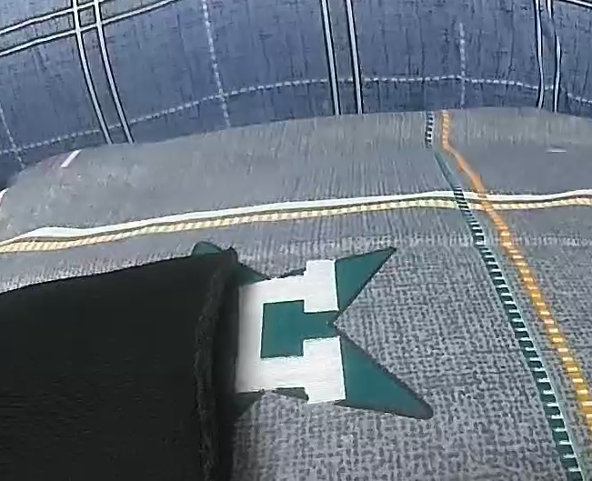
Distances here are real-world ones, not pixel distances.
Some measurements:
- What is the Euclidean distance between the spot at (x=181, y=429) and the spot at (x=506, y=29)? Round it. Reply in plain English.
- A string stretched from the spot at (x=181, y=429) to the spot at (x=506, y=29) would measure 44 centimetres.
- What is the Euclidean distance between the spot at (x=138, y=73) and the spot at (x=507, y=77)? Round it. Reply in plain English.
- A string stretched from the spot at (x=138, y=73) to the spot at (x=507, y=77) would measure 32 centimetres.
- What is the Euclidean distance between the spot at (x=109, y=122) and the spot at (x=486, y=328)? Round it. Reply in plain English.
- A string stretched from the spot at (x=109, y=122) to the spot at (x=486, y=328) would measure 40 centimetres.
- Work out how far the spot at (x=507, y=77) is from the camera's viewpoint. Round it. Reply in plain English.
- Measured from the camera, the spot at (x=507, y=77) is 45 centimetres away.
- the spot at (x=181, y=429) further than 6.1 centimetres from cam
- yes
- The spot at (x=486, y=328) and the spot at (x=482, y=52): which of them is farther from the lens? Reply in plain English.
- Ranking the spot at (x=486, y=328) and the spot at (x=482, y=52) by depth, the farther comes out as the spot at (x=482, y=52).
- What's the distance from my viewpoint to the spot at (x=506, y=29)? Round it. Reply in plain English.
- The scene depth at the spot at (x=506, y=29) is 44 centimetres.
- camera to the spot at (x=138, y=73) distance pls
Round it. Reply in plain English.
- The camera is separated from the spot at (x=138, y=73) by 47 centimetres.
